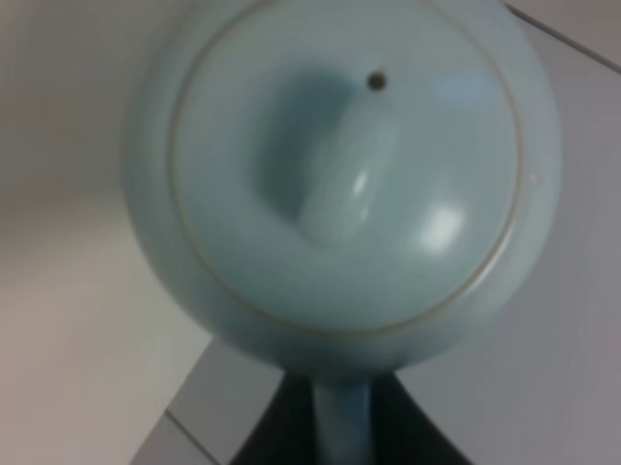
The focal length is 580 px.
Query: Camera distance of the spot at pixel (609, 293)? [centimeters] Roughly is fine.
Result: 40 cm
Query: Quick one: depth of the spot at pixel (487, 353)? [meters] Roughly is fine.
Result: 0.42 m
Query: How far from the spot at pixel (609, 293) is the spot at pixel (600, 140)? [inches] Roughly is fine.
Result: 4 in
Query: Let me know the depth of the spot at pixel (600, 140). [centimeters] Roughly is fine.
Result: 38 cm
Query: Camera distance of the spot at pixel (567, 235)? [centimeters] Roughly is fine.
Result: 40 cm
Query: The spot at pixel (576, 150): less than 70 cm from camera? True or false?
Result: true
